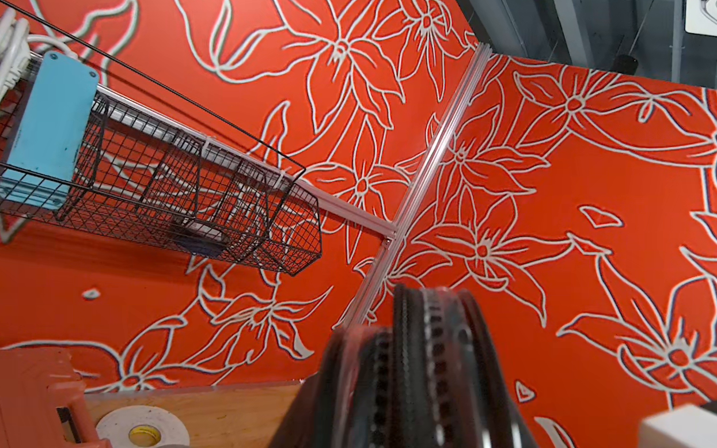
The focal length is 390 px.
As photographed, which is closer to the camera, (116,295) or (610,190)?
(116,295)

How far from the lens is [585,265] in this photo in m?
0.751

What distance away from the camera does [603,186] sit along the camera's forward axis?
0.755 m

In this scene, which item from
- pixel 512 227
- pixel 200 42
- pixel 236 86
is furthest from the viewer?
pixel 512 227

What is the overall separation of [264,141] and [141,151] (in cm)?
18.8

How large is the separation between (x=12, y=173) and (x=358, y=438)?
0.454 m

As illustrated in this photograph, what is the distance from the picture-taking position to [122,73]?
540 mm

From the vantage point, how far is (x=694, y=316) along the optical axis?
62.2cm

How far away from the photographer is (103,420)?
2.040ft

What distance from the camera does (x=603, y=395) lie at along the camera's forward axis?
0.692 meters

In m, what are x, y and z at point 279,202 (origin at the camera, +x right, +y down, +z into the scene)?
(-0.145, -0.043, 0.762)

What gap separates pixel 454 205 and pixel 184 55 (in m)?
0.666

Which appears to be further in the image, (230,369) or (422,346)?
(230,369)

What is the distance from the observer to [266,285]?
0.854m

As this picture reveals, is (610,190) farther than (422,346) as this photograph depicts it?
Yes

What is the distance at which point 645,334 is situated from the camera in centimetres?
66.4

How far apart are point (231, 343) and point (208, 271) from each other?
17.3cm

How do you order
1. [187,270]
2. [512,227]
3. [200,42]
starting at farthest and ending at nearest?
[512,227] > [187,270] > [200,42]

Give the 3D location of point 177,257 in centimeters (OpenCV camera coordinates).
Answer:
(-29.6, 4.6, 70.7)

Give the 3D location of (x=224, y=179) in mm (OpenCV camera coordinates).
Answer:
(-219, -74, 682)

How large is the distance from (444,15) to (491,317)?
0.673 m

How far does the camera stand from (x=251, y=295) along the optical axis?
83.6 cm

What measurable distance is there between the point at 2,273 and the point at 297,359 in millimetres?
582
